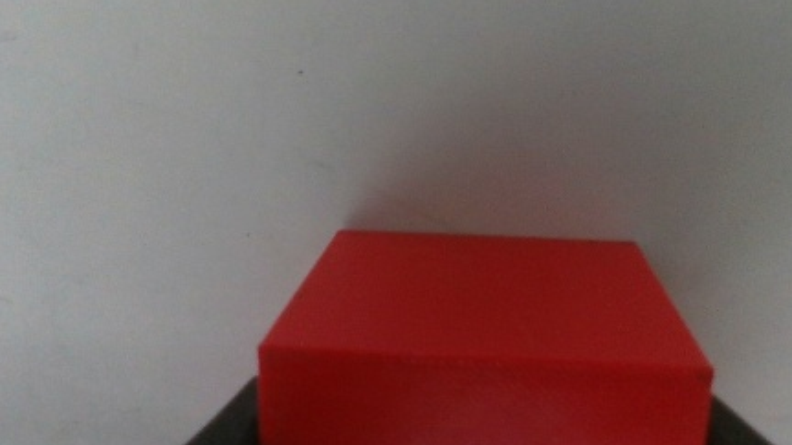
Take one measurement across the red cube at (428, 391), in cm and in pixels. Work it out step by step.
Actual size ≈ 5.0 cm
Edge pixels: (259, 391), (708, 391)
Apparent size = 708 - 259 = 449 px
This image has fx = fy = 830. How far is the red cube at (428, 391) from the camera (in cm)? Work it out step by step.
Distance = focal length × actual size / apparent size = 830 × 5.0 / 449 = 9.2 cm
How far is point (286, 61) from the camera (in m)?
0.13
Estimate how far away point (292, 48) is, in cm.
13.2
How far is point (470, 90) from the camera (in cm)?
13.1
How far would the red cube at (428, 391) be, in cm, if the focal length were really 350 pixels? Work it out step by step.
Distance = focal length × actual size / apparent size = 350 × 5.0 / 449 = 3.9 cm
